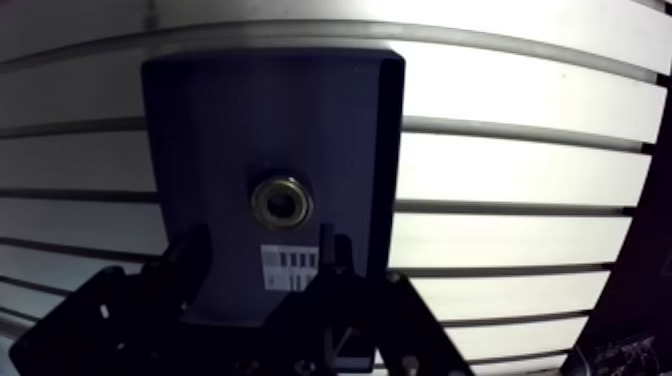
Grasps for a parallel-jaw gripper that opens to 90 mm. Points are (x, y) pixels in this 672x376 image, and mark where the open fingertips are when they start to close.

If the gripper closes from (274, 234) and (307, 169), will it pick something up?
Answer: Yes

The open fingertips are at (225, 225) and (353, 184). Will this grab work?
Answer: Yes

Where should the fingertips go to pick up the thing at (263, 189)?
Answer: [[235, 183], [330, 214]]

